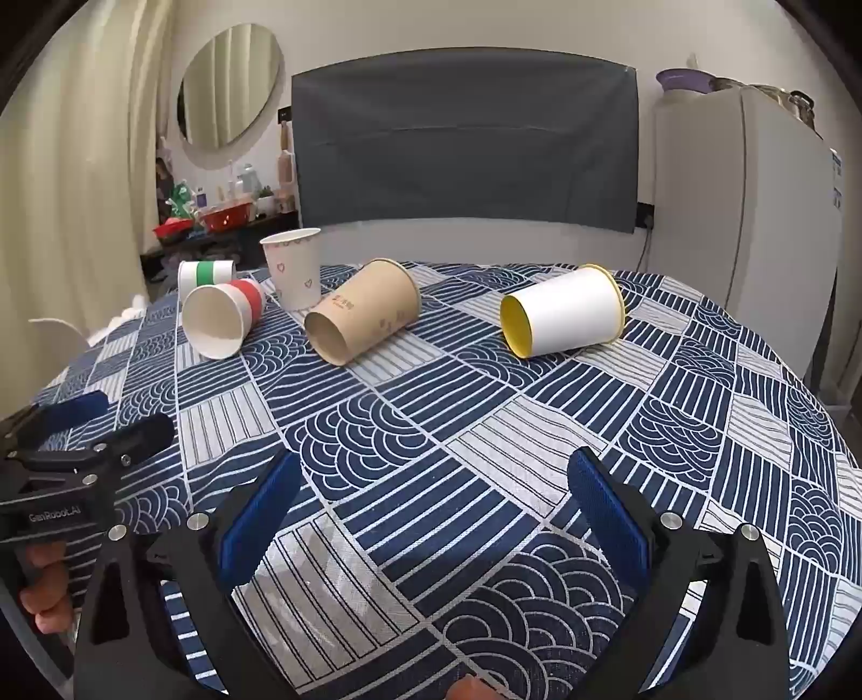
To drag the red-banded white cup seen at (x=220, y=314) away from the centre of the photo, which way should it be pulled, left or right? -> left
Suppose the robot wants the red-banded white cup seen at (x=220, y=314) to leave its view as fast as possible. Should it rotate the camera left or right? -> right
